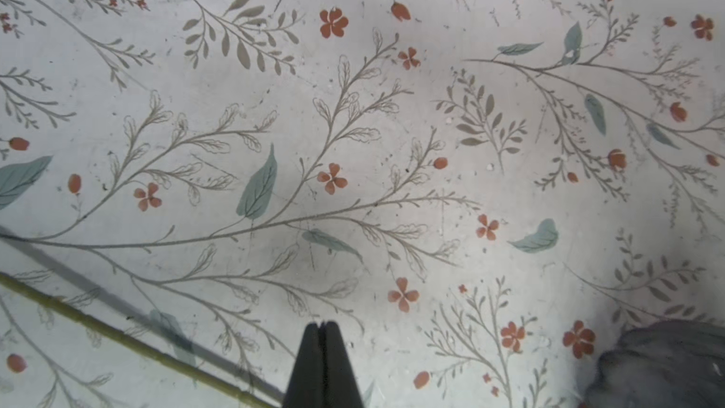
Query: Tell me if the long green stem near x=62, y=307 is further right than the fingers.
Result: nope
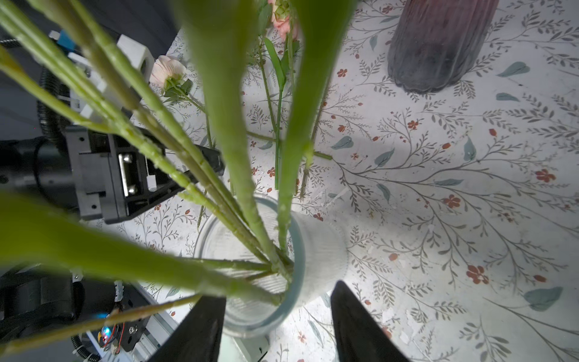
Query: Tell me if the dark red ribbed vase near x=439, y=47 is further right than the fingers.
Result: yep
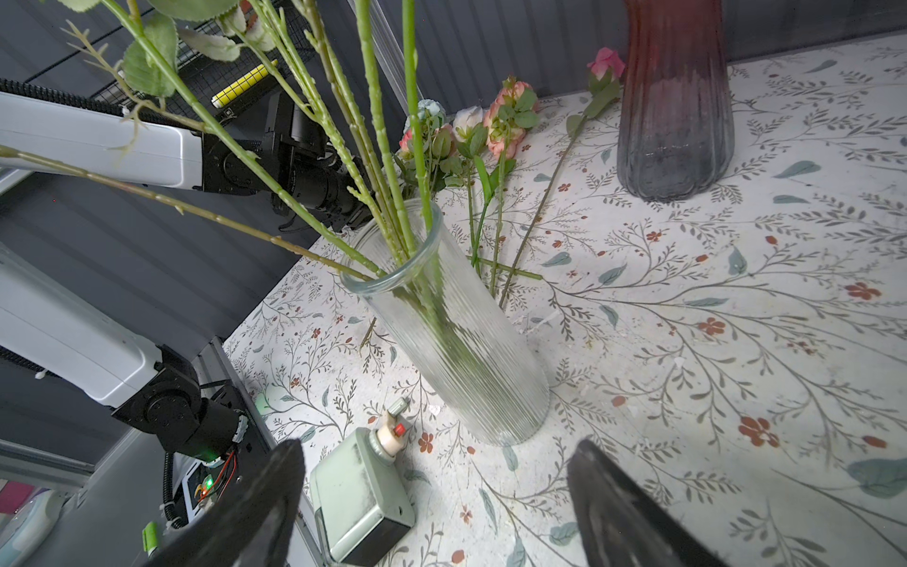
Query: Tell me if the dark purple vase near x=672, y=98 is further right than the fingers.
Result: yep
